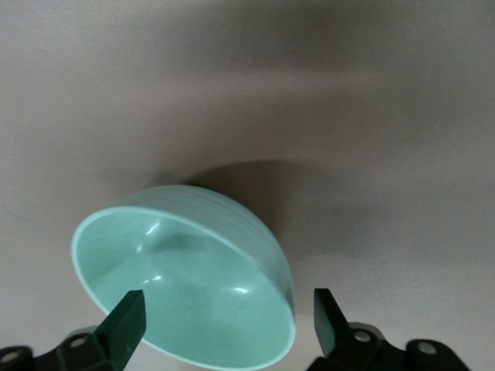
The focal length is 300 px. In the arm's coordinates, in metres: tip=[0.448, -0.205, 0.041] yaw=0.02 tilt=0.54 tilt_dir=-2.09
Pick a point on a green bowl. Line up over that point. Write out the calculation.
Green bowl: pixel (209, 266)
Going straight down, the gripper lands at: (252, 240)
Offset right in the image: about -0.032 m
Offset up in the image: about -0.028 m
Image right, in the arm's axes = (cos(yaw), sin(yaw)) = (cos(0.02), sin(0.02)) = (1.000, 0.020)
Image up, in the arm's axes = (-sin(yaw), cos(yaw)) = (-0.020, 1.000)
Move = offset right * image right + offset up * image up = -0.032 * (1.000, 0.020) + (-0.028) * (-0.020, 1.000) = (-0.031, -0.029) m
New position = tip + move = (0.448, -0.205) + (-0.031, -0.029) = (0.417, -0.234) m
Length of the move = sqrt((-0.031)^2 + (-0.029)^2) = 0.042 m
Lined up already (within 0.02 m)? 0.042 >= 0.02, so no
